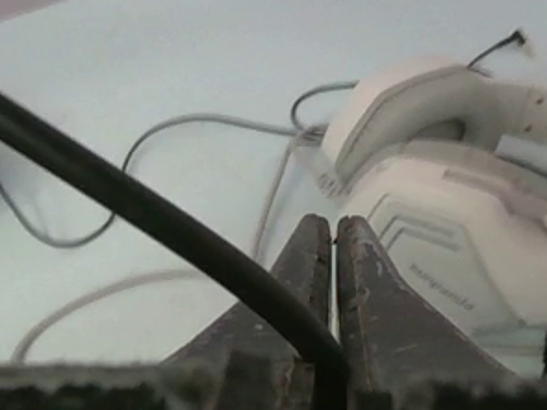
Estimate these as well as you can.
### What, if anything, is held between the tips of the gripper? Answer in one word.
Nothing

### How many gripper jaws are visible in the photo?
Two jaws

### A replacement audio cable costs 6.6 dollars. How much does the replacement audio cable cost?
6.6 dollars

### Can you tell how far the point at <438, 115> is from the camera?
~44.9 cm.

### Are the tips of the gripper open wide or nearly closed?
The tips of the gripper are nearly closed, with only a thin gap between them.

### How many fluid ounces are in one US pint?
One US pint contains 16 US fluid ounces.

